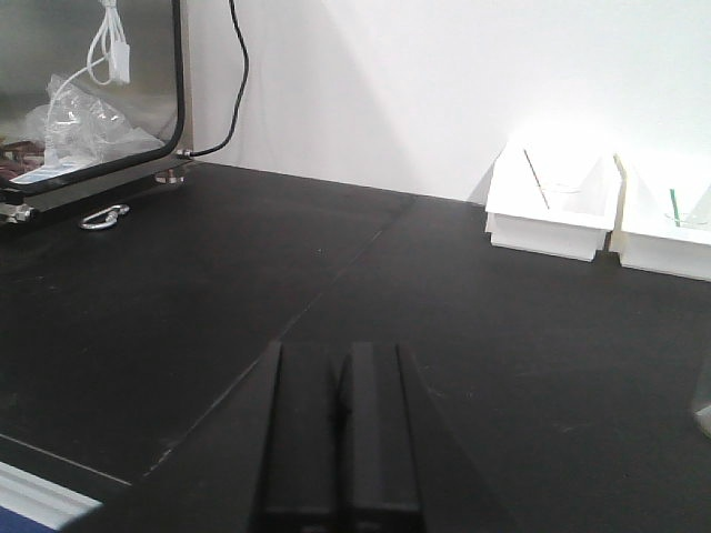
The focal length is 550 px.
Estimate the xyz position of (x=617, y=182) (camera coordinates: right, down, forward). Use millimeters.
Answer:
(364, -81, 735)

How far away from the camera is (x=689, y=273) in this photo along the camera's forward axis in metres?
0.682

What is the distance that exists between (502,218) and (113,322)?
1.633ft

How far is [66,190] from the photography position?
0.732m

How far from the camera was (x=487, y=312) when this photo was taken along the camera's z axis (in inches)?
22.79

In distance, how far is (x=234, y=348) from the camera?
1.629ft

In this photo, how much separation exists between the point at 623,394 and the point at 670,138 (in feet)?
1.683

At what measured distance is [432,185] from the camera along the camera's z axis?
3.122ft

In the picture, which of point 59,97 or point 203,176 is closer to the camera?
point 59,97

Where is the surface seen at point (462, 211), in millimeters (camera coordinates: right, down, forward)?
(196, -52, 900)

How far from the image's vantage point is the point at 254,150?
104.8 centimetres

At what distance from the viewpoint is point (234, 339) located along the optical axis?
50.8 cm

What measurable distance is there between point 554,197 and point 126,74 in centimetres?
67.6

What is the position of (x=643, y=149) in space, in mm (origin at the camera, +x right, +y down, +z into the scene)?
(448, -140, 824)

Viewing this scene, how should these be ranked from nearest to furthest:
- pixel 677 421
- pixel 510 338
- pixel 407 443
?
pixel 407 443 < pixel 677 421 < pixel 510 338

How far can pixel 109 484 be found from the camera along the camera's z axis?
0.352m

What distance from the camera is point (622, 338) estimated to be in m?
0.542

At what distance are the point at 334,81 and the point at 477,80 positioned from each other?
244 millimetres

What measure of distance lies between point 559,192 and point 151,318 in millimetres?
635

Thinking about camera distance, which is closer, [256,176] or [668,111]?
[668,111]

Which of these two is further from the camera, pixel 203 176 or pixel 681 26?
pixel 203 176

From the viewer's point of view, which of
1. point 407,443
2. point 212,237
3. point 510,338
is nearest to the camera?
point 407,443

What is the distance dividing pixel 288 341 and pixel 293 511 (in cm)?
45.3
